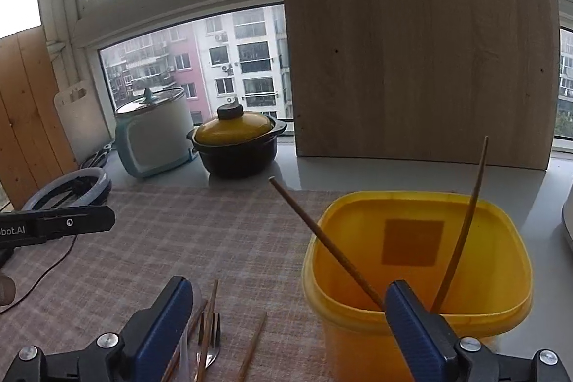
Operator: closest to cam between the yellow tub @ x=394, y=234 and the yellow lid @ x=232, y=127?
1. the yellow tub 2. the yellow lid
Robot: 1
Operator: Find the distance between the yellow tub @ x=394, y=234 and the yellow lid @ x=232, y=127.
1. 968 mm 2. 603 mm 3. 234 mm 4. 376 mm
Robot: 4
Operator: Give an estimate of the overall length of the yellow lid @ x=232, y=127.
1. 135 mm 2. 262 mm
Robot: 1
